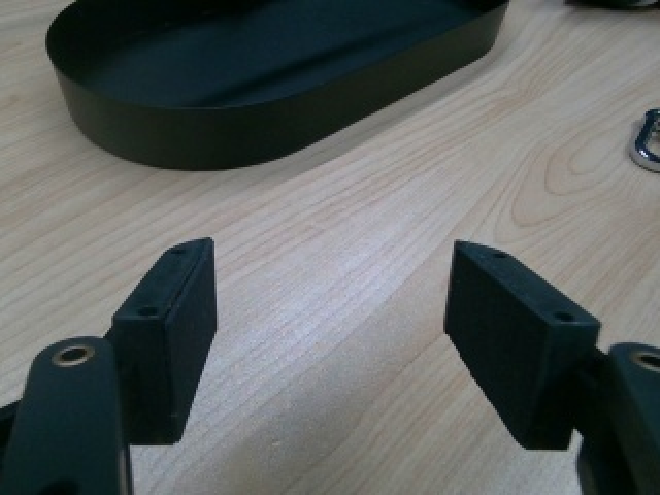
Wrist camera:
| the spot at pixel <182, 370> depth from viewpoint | 7 centimeters. |
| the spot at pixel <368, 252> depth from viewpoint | 17 centimeters. |
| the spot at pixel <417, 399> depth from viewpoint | 14 centimeters. |
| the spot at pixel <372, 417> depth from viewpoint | 13 centimeters. |
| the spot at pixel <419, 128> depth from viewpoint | 23 centimeters. |
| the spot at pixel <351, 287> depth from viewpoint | 16 centimeters. |
